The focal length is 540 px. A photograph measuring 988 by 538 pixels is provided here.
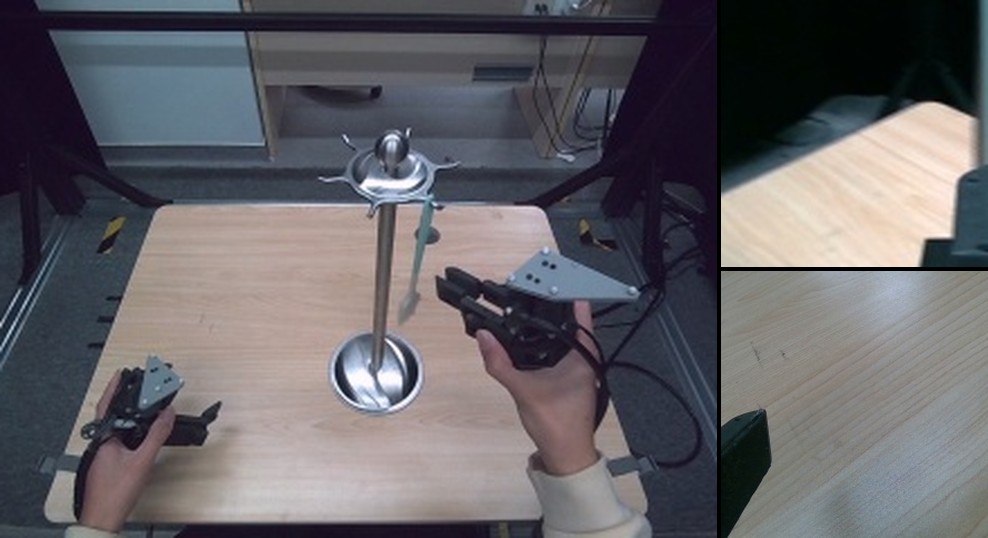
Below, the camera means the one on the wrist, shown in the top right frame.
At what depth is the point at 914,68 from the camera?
5.613ft

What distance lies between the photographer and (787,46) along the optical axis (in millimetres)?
1795

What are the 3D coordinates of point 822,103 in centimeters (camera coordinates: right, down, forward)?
(-9.8, -10.0, 194.7)

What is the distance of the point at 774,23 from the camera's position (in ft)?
5.71

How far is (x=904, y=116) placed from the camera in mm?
779

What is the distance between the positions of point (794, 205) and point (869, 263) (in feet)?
0.43

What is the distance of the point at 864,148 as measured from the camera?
2.344 ft

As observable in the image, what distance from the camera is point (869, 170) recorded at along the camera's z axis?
0.67 m

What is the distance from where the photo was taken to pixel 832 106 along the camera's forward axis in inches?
78.11

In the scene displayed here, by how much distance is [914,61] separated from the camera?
5.566ft

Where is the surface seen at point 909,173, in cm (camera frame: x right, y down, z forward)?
(6.7, 4.8, 65.3)

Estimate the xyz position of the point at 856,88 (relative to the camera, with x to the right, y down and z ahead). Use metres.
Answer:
(0.019, -0.161, 2.032)

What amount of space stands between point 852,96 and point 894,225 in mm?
1473

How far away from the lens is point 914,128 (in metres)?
0.74
